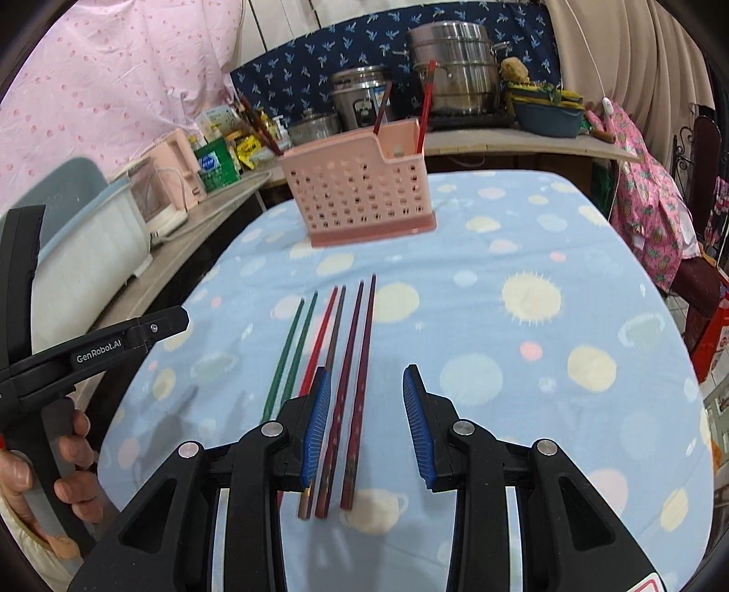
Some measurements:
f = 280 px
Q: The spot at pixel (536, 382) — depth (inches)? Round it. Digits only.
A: 7
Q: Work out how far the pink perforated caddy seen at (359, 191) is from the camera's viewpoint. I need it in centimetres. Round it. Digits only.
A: 34
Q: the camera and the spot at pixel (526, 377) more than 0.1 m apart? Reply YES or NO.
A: YES
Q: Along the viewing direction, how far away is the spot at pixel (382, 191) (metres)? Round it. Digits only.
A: 0.34
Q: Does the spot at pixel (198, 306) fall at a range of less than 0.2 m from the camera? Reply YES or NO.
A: NO
